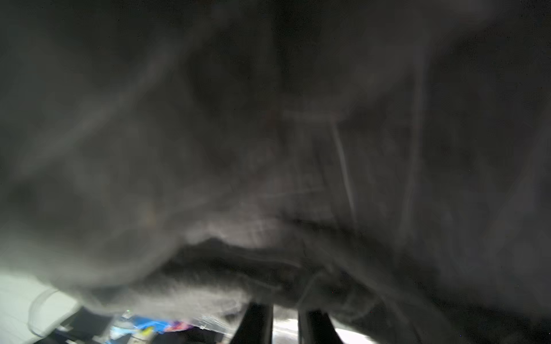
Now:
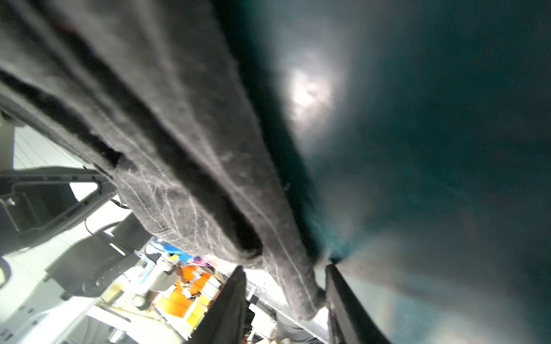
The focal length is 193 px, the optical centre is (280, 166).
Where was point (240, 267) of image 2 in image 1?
moved
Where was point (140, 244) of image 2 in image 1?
[107, 326]
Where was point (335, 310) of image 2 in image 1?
moved
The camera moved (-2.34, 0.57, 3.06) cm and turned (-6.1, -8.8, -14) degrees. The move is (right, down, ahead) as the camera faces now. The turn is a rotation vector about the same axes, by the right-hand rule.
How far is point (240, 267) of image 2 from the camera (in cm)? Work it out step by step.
Same point in image 1: it moved, so can't triangulate
Depth by eye ≈ 9.0 cm
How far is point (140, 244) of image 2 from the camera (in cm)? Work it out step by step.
Same point in image 1: (107, 326)
Lens distortion: small, but non-square pixels can throw off triangulation
Depth by eye ≈ 37.2 cm
